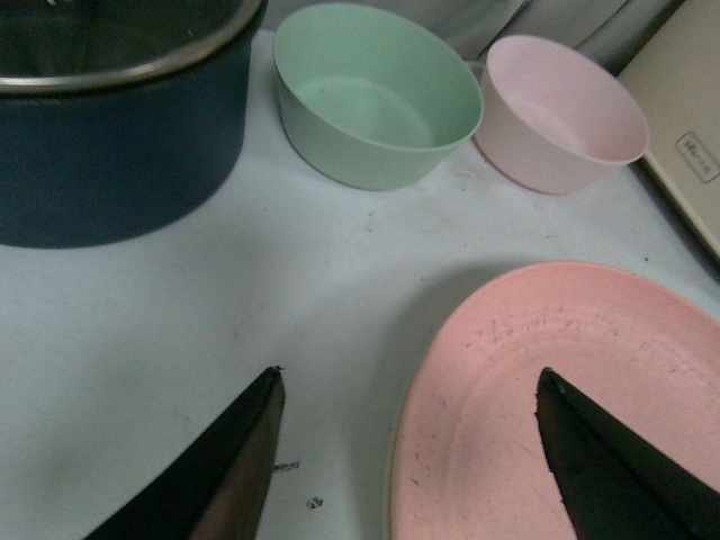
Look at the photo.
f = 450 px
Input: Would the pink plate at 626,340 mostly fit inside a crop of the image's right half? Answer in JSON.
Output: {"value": "yes"}
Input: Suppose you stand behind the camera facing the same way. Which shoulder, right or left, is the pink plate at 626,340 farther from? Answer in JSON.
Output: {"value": "left"}
